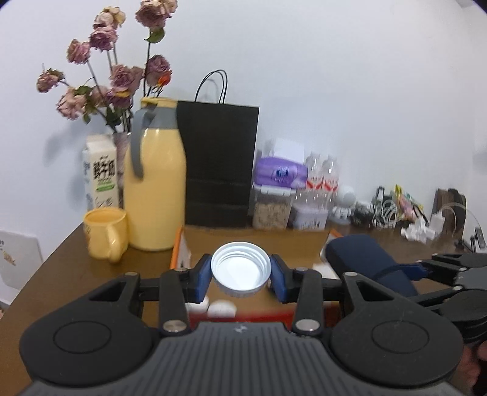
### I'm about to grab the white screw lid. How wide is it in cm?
Roughly 3.6 cm.

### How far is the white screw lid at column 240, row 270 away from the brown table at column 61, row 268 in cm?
Roughly 40.0 cm.

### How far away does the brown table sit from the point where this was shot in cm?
Roughly 31.9 cm.

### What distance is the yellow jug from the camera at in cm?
Roughly 41.7 cm.

